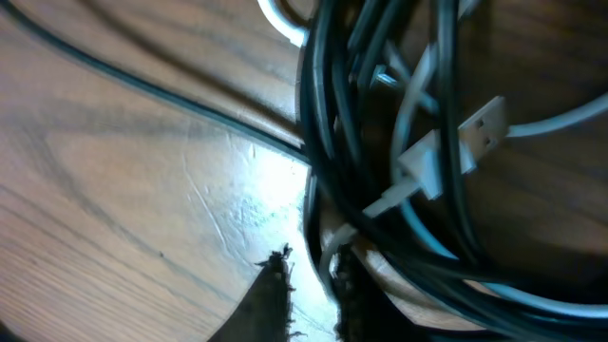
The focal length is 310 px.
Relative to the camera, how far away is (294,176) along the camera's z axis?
10.1 centimetres

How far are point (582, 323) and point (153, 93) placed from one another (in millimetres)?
148

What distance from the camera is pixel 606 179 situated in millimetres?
76

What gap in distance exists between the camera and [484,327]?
0.09 metres

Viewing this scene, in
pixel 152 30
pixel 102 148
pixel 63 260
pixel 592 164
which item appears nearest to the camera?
pixel 592 164

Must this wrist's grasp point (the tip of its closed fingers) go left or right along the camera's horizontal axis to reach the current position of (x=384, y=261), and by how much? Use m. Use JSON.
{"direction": "right", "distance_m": 0.027}

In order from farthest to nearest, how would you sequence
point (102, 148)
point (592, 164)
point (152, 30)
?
point (102, 148)
point (152, 30)
point (592, 164)

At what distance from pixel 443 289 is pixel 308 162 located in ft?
0.18

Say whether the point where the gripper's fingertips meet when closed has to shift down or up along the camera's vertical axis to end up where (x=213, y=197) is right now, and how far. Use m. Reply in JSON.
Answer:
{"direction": "up", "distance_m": 0.025}

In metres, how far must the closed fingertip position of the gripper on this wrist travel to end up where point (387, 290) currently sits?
0.03

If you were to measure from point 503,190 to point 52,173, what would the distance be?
0.17 metres

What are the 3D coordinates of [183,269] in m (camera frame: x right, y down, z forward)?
(-0.051, 0.043, 0.133)

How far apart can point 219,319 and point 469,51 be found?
0.14 meters

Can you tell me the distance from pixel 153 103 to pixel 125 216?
0.06m

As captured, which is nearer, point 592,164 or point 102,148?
point 592,164

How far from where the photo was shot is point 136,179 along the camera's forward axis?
12.3 centimetres

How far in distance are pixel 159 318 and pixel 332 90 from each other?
142 mm

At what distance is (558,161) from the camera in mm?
78

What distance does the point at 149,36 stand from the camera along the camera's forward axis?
9.9 cm

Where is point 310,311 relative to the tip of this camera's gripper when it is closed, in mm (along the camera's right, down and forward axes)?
(4, 20, 25)

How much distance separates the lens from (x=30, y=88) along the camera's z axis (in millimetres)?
122

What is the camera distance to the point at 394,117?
83 millimetres

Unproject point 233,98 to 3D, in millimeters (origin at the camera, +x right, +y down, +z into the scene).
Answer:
(-22, -23, 98)

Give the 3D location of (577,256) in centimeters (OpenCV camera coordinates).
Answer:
(7.6, 2.4, 8.4)

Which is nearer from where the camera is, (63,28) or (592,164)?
(592,164)

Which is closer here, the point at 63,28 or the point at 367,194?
the point at 367,194

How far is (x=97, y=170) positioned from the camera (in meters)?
0.13
